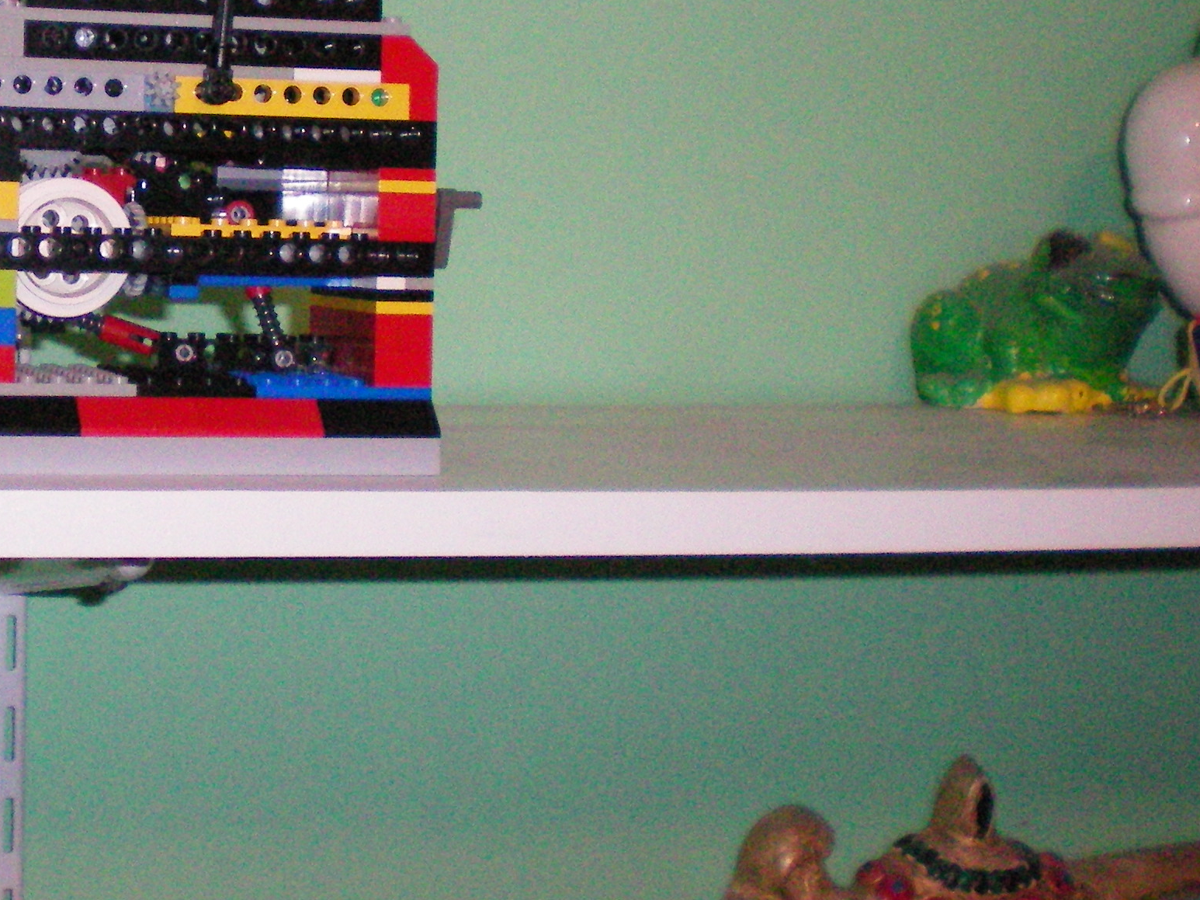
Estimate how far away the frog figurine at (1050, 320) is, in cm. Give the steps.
Edges: (914, 320), (1150, 320)
Actual span ≈ 8.7 cm
Span in pixels = 1150 - 914 = 236 px
Focal length ≈ 2780 px
Distance = focal length · actual span / span in pixels = 2780 · 8.7 / 236 = 102.5 cm
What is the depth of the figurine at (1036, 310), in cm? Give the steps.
Edges: (914, 319), (1151, 319)
Actual span ≈ 8.7 cm
Span in pixels = 1151 - 914 = 237 px
Distance = focal length · actual span / span in pixels = 2780 · 8.7 / 237 = 102.1 cm
